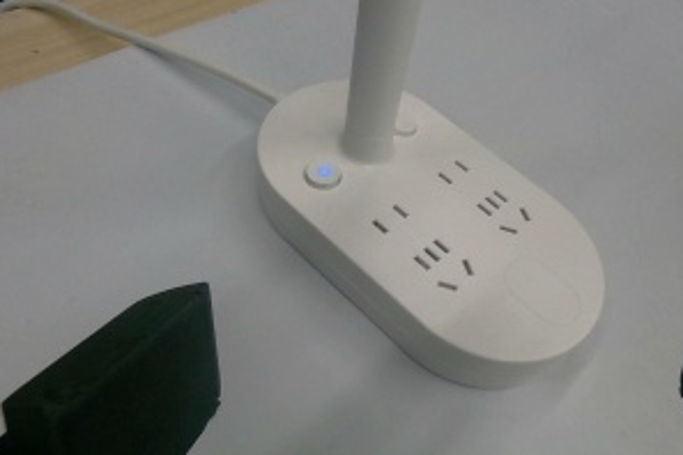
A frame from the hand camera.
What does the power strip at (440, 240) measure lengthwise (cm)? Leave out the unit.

17.5

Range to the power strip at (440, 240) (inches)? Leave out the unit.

8.4

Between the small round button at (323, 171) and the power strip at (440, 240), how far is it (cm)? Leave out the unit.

6.0

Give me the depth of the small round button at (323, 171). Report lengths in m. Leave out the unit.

0.220

